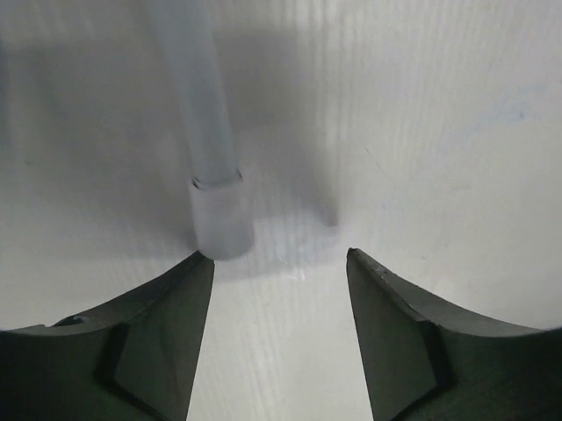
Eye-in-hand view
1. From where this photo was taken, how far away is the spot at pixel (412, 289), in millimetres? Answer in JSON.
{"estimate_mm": 97}
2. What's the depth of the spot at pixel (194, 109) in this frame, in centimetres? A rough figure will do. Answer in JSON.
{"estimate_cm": 11}
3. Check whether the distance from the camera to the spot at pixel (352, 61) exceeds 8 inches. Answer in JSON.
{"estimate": false}
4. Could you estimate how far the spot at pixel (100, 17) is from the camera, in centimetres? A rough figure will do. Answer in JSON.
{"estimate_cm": 9}
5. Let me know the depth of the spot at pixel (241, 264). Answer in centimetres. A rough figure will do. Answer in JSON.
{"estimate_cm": 16}
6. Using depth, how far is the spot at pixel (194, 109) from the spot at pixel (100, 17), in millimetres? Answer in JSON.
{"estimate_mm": 34}
